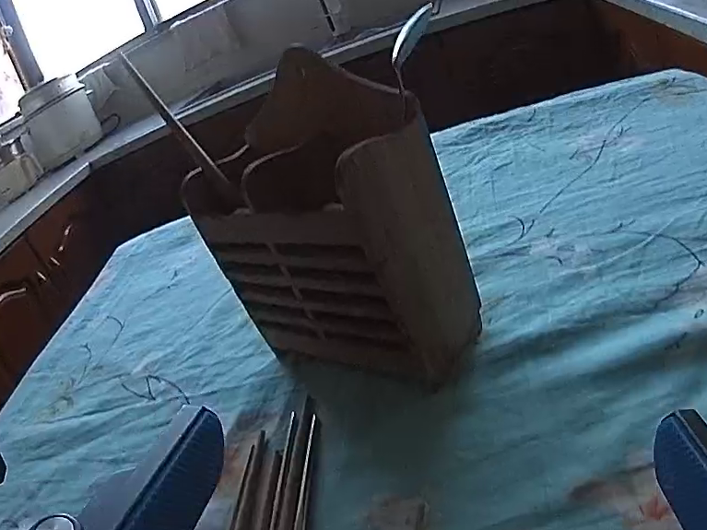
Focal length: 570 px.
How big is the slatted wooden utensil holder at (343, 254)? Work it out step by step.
True size ≈ 18.5 cm
Edges: (275, 75), (374, 370)
Apparent size = √((374 - 275)² + (370 - 75)²) = 311 px
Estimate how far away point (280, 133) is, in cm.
34.0
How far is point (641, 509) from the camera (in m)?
0.202
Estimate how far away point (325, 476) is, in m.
0.275
